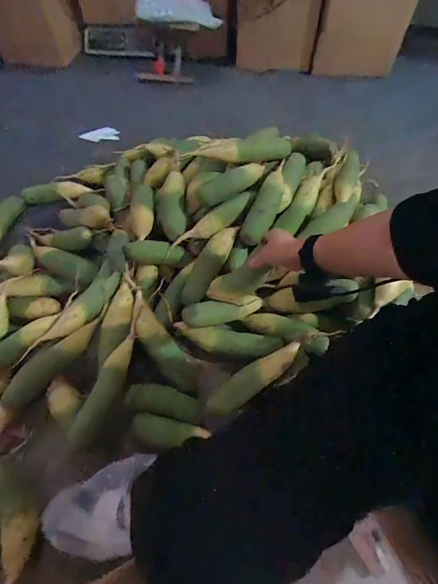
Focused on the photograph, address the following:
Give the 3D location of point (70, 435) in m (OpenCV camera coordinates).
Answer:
(-0.291, 0.281, 0.637)

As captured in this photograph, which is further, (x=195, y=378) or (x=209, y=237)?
(x=209, y=237)

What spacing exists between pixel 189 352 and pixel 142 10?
820mm

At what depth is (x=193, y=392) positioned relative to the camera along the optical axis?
2.189 feet

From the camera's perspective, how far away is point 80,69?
1048 mm

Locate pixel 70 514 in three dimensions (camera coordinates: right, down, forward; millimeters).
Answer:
(-239, 357, 523)

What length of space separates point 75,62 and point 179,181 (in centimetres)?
59.8

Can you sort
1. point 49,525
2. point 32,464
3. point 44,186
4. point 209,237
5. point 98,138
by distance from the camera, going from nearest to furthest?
point 49,525
point 32,464
point 209,237
point 44,186
point 98,138

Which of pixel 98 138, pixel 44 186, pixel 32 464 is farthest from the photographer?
pixel 98 138

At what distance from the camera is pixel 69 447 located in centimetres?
63.0

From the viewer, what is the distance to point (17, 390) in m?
0.642

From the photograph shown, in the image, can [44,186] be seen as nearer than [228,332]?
No

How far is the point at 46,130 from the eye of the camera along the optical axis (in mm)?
1037

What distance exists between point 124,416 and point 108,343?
0.166 meters

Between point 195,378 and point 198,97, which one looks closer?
point 195,378

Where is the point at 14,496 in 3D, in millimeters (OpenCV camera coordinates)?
(-366, 366, 582)

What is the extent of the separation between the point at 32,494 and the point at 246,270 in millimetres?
583

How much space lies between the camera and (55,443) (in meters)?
0.632

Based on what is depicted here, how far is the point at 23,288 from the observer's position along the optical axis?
0.780 metres

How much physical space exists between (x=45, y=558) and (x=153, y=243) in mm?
623

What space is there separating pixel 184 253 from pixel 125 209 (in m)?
0.177

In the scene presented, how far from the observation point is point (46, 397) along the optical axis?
2.143 feet

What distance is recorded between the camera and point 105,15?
33.44 inches
